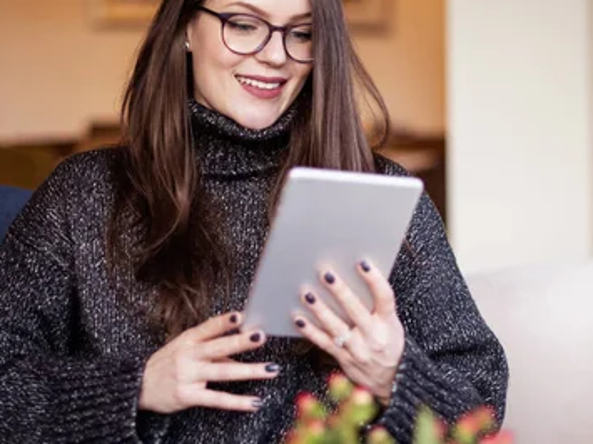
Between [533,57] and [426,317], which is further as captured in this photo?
[533,57]

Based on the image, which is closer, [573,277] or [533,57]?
[573,277]

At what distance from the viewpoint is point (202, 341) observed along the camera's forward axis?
1.55 m

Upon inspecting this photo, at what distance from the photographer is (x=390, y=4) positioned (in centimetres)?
710

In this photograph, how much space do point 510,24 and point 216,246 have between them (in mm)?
2058

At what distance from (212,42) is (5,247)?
384 mm

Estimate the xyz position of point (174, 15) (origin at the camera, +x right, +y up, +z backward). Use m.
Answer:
(-0.17, 0.28, -1.88)

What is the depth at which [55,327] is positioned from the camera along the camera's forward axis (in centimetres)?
175

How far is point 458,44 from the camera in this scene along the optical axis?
145 inches

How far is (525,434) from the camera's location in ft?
7.24

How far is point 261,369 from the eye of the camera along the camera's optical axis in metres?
1.54

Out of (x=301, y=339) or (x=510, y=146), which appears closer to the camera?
(x=301, y=339)

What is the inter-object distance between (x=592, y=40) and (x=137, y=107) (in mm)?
2055

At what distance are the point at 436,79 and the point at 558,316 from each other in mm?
4911

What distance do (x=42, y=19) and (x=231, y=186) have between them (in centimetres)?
598

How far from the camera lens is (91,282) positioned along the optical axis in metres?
1.74

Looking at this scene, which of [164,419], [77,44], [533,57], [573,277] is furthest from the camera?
[77,44]

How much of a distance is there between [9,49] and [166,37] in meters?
5.94

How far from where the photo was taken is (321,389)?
1.74m

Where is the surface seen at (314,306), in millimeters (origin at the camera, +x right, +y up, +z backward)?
(20, -90, -1471)

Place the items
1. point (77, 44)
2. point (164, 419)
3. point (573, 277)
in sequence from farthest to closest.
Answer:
point (77, 44)
point (573, 277)
point (164, 419)

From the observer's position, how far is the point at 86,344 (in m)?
1.76

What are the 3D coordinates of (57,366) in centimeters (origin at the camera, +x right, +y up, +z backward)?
(-29, -17, -166)
